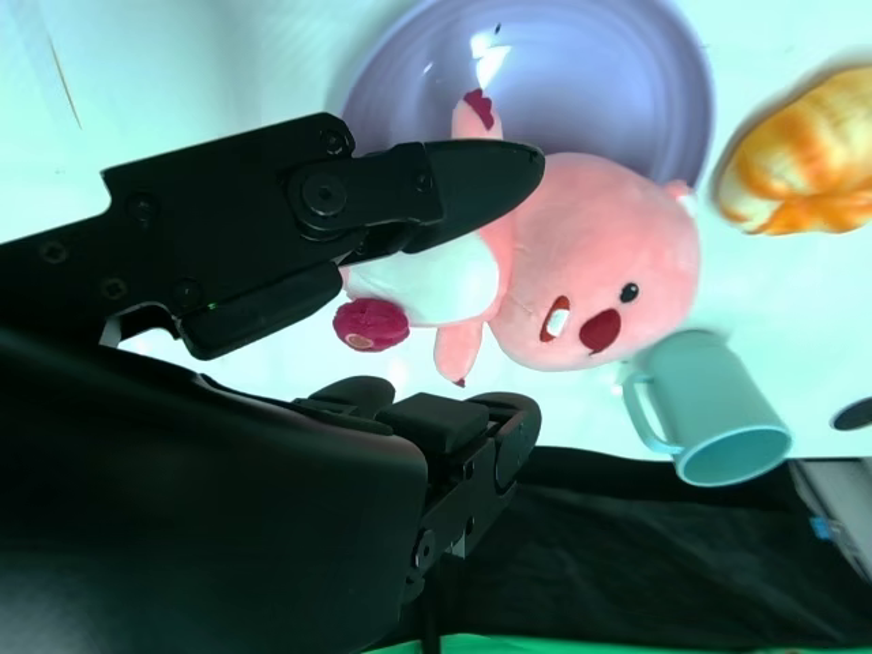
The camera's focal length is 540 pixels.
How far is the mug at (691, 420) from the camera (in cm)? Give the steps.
True span ~ 8.6 cm
Edge pixels: (650, 449), (751, 379)
Apparent span = sqrt((751 - 650)**2 + (449 - 379)**2) = 123 px
Depth = focal length * true span / apparent span = 540 * 8.6 / 123 = 37.8 cm
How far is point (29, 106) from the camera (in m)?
0.25
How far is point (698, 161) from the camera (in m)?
0.28
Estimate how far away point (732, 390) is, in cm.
36.0
